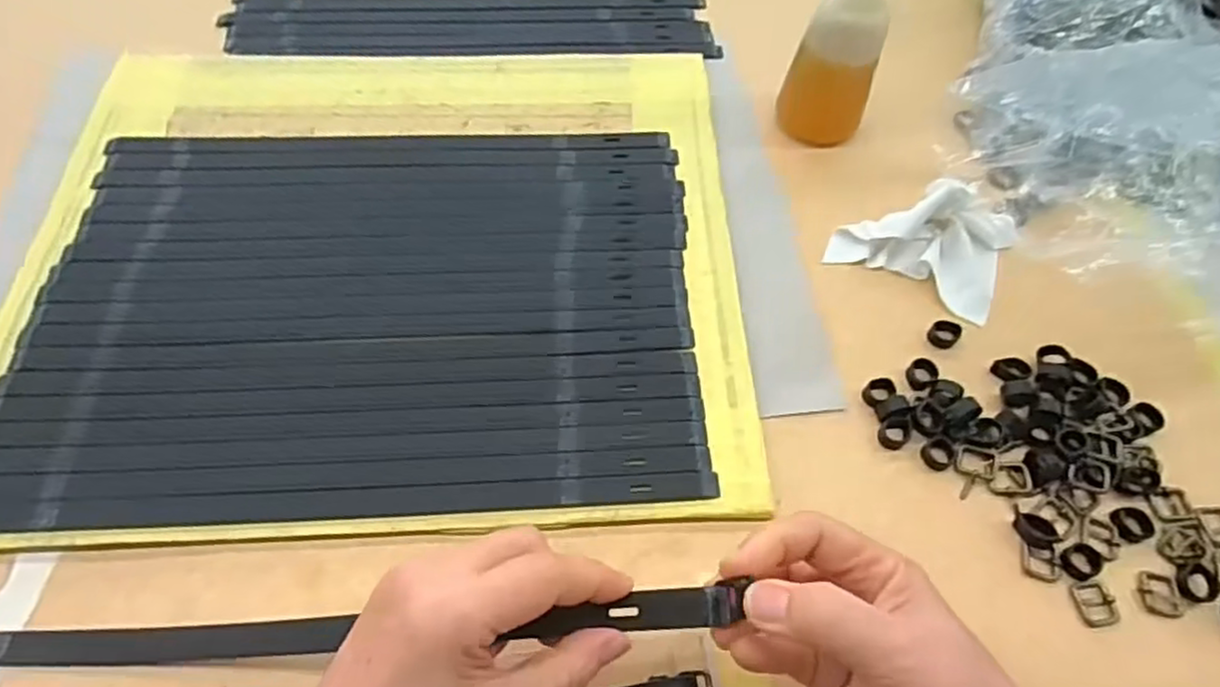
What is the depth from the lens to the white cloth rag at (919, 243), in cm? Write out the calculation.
Opposite edges: (831, 234), (992, 300)
True size across the line of sight ≈ 11.9 cm
Size in pixels = √((992 − 831)² + (300 − 234)²) = 174 px
Focal length ≈ 690 px
Depth = focal length × true size / size in pixels = 690 × 11.9 / 174 = 47.2 cm
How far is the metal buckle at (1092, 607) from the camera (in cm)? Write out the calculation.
Opposite edges: (1087, 581), (1104, 627)
True size across the line of sight ≈ 2.5 cm
Size in pixels = √((1104 − 1087)² + (627 − 581)²) = 49 px
Depth = focal length × true size / size in pixels = 690 × 2.5 / 49 = 35.2 cm
